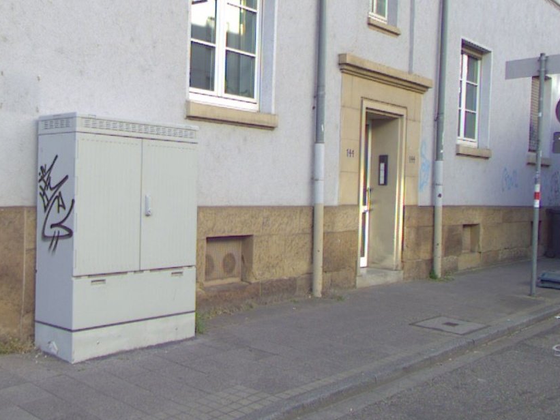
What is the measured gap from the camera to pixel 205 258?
6.94 metres

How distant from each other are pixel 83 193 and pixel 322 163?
13.6 feet

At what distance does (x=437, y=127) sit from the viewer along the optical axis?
11509 millimetres

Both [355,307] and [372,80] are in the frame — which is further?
[372,80]

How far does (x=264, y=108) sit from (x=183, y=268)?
2.43 metres

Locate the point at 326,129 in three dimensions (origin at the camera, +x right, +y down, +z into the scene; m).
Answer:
(0.55, -0.96, 8.74)

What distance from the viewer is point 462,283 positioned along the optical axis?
10.6 m

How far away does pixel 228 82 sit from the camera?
774 cm

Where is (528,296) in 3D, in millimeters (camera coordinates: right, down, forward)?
(3138, 1073, 9740)

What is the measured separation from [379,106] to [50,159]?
5.87m

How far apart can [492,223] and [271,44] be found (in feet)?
23.6

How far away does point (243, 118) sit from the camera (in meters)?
7.35

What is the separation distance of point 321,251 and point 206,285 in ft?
6.18

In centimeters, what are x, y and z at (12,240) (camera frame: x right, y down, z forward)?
(-206, 23, 501)

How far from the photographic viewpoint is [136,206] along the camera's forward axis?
5.41 metres

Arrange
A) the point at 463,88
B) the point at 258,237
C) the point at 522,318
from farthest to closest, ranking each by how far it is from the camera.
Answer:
the point at 463,88
the point at 522,318
the point at 258,237

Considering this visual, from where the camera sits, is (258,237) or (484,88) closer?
(258,237)

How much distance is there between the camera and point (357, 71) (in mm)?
9331

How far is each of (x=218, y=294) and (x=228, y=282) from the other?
12.5 inches

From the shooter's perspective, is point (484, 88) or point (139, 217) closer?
point (139, 217)

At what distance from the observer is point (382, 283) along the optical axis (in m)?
9.90

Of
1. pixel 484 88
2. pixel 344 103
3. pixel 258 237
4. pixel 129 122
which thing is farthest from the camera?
pixel 484 88

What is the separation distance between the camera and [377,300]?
27.8ft
